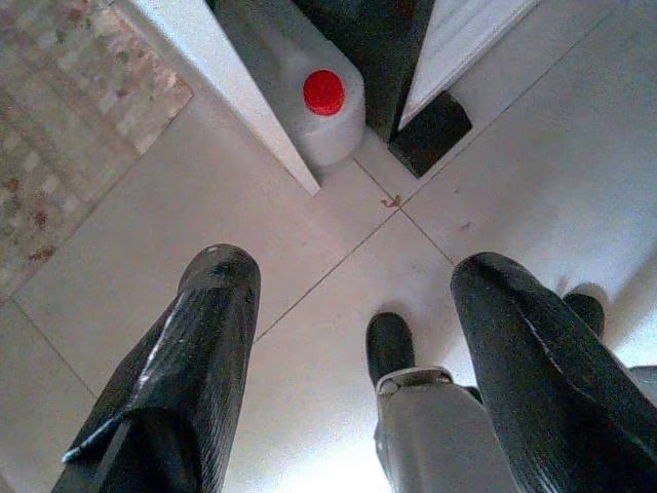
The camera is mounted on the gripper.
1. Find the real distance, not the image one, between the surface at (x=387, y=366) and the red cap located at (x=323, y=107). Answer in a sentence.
Taking depth into account, the surface at (x=387, y=366) and the red cap located at (x=323, y=107) are 37.1 cm apart.
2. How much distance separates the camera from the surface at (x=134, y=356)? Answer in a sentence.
The camera sees the surface at (x=134, y=356) at a depth of 6.3 cm.
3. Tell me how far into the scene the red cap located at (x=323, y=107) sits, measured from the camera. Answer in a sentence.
Relative to the camera, the red cap located at (x=323, y=107) sits at a depth of 44.9 cm.
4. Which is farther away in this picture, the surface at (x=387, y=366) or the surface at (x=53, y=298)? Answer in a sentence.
As for the surface at (x=387, y=366) and the surface at (x=53, y=298), the farther away is the surface at (x=53, y=298).
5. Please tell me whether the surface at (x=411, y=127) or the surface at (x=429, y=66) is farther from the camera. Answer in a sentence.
Between the surface at (x=429, y=66) and the surface at (x=411, y=127), the one that lies farther from the camera is the surface at (x=411, y=127).
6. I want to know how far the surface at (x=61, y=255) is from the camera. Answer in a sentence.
From the lens, the surface at (x=61, y=255) is about 72.0 cm away.
